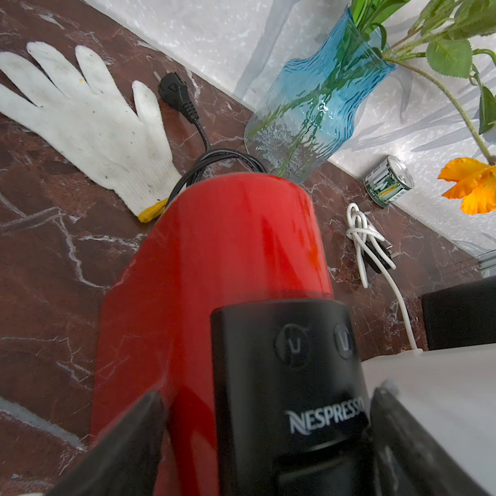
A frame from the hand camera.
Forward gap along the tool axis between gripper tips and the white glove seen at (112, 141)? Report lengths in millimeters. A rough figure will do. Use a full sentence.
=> For the fingertips to be even with the white glove, the arm must advance 249 millimeters.
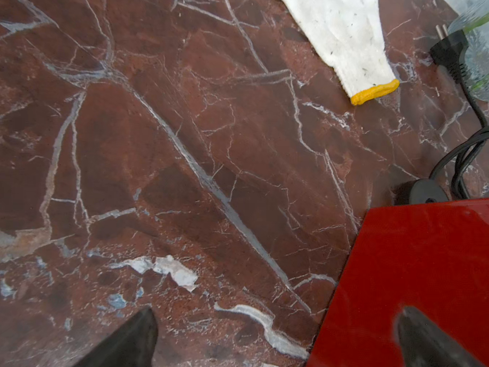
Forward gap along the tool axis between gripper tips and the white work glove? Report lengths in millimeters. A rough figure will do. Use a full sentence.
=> For the fingertips to be even with the white work glove, the arm must advance 244 millimeters.
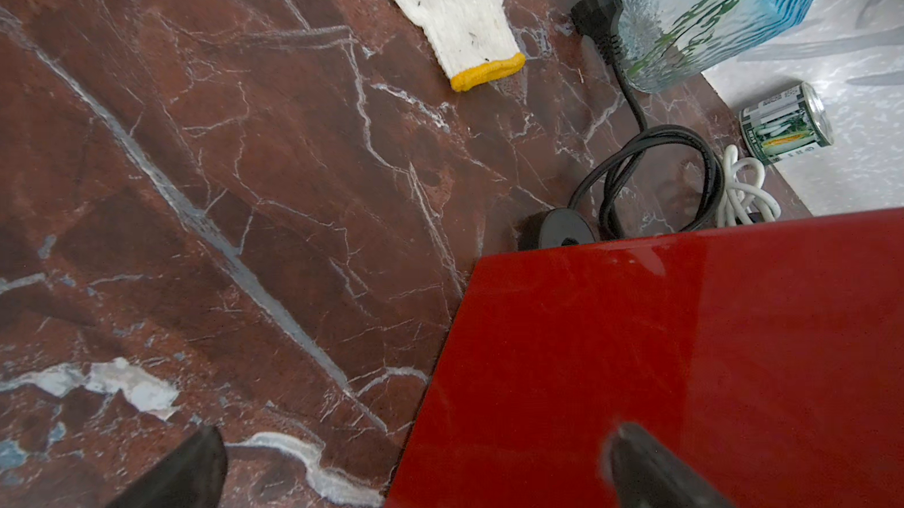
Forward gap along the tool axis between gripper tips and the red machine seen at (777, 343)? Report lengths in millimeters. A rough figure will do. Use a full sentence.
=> For the fingertips to be even with the red machine, the arm must advance 24 millimeters.
